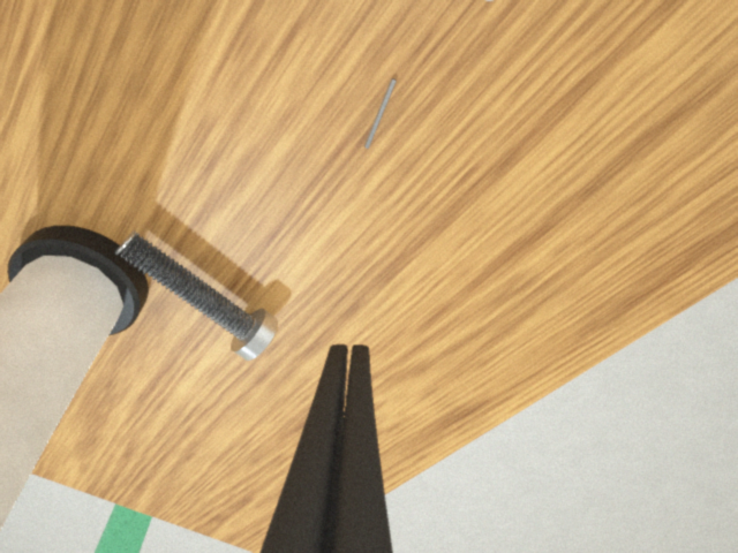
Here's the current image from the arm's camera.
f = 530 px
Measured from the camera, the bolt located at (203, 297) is 36.0 cm away.
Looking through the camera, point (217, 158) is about 32.1 cm away.
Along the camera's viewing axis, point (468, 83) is 28.6 cm out.
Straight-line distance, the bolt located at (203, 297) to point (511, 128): 22.7 cm.
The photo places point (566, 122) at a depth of 29.8 cm.
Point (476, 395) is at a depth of 45.1 cm.
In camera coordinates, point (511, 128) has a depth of 30.1 cm.
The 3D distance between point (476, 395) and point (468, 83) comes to 26.8 cm.
